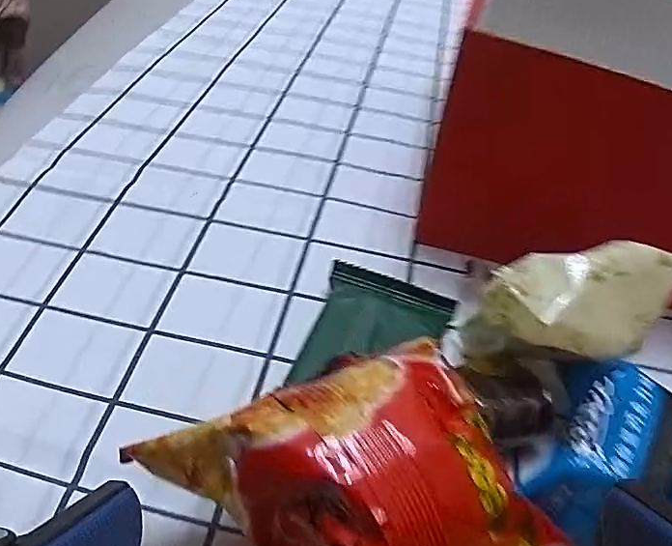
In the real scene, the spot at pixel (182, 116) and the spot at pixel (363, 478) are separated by twelve inches, point to point.
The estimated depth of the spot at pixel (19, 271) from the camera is twelve inches.
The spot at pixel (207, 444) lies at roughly seven inches from the camera.
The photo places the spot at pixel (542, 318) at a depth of nine inches.
